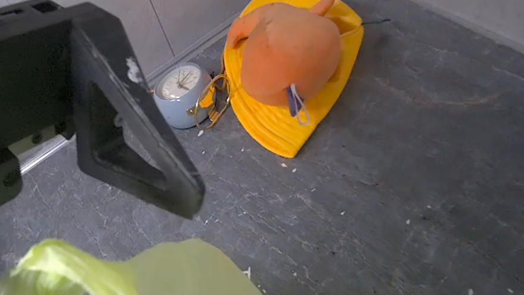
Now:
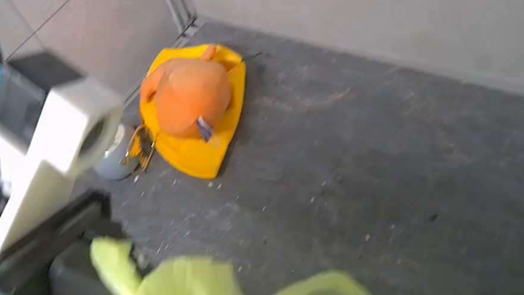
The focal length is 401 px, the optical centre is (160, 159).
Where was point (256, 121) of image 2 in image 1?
[359, 104]
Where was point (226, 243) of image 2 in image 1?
[286, 239]
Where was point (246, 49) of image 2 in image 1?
[369, 11]
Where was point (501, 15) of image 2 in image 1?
out of view
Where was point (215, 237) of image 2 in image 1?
[275, 228]
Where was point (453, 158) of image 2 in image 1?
out of view
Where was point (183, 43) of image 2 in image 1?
out of view
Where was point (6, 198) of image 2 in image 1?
moved
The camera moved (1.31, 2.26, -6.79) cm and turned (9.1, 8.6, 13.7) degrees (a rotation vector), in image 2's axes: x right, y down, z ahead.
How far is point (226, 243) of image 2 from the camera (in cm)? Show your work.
Match in image 1: (286, 239)
Lens distortion: small, but non-square pixels can throw off triangulation
Depth by eye: about 49.5 cm
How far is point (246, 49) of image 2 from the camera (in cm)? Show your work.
Match in image 1: (369, 11)
Lens distortion: small, but non-square pixels can throw off triangulation
Depth by eye: about 69.0 cm
